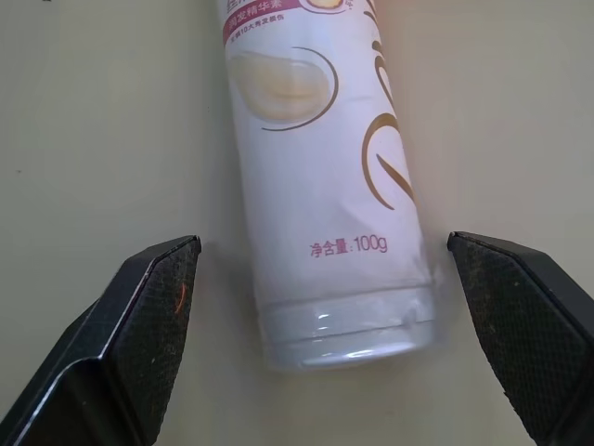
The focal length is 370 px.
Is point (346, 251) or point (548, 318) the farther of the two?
point (346, 251)

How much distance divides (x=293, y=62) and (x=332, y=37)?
0.013 m

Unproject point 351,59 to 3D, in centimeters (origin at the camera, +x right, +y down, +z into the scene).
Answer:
(1.5, -4.3, 9.7)

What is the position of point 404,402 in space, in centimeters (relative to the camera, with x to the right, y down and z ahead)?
(2.7, 4.3, 8.8)

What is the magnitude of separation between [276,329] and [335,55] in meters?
0.071

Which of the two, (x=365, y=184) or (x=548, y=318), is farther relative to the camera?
(x=365, y=184)

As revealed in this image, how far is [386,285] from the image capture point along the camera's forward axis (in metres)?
0.086

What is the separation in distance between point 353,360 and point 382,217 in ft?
0.112

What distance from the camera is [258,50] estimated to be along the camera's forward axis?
0.318ft

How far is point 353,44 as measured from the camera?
99 mm

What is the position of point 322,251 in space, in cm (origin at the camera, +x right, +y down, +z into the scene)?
(0.7, 0.7, 8.7)

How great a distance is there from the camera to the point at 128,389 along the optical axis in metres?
0.060

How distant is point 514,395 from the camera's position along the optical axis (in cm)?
7.3

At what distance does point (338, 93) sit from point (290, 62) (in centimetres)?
1.5

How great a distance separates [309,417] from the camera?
90mm

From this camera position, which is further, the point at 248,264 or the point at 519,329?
the point at 248,264

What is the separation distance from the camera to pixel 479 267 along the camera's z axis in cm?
8.6

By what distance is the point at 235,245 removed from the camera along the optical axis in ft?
0.354

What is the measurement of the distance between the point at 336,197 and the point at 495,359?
0.050 metres

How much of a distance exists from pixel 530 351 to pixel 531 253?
19mm

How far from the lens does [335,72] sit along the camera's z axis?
0.095 meters
